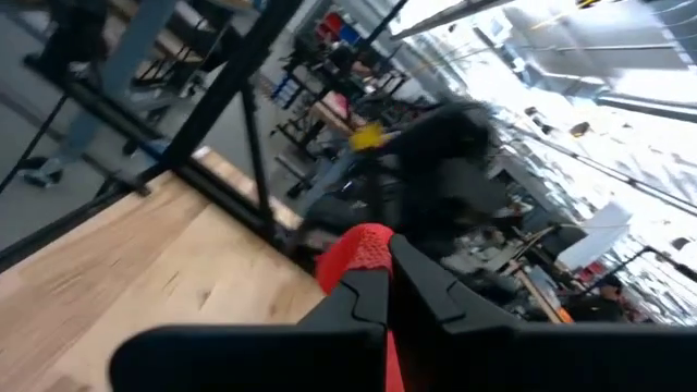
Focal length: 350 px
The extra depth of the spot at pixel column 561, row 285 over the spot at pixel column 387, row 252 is 339 centimetres.
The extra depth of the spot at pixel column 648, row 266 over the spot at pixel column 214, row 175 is 305 centimetres.
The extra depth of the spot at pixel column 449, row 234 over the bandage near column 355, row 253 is 17 centimetres.
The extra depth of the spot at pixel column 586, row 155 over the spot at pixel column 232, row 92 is 376 centimetres.
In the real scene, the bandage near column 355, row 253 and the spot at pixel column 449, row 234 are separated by 18 centimetres, point to point.
